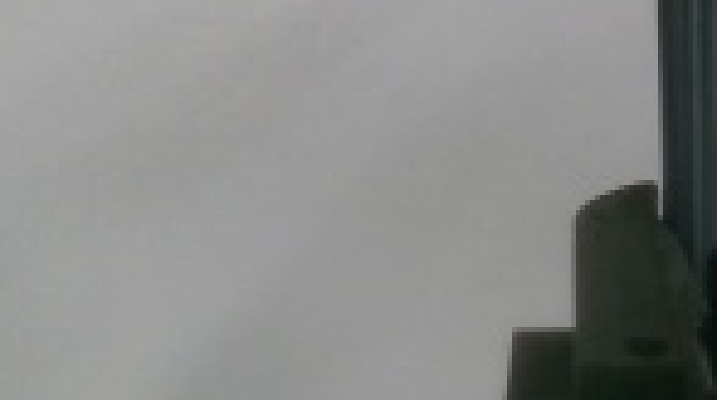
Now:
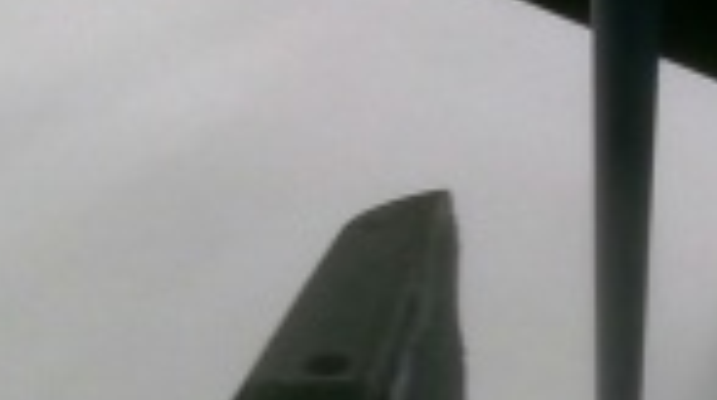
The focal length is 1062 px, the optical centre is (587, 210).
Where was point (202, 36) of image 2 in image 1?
out of view
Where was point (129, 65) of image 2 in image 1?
out of view
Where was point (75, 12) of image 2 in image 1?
out of view
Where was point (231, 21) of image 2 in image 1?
out of view
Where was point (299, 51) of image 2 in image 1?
out of view
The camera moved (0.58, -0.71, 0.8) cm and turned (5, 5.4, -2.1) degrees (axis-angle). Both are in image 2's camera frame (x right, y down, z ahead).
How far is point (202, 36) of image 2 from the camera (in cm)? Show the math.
In image 1: out of view, so can't triangulate
Depth: about 36.9 cm
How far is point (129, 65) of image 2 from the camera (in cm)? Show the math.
In image 1: out of view, so can't triangulate
Depth: about 34.0 cm
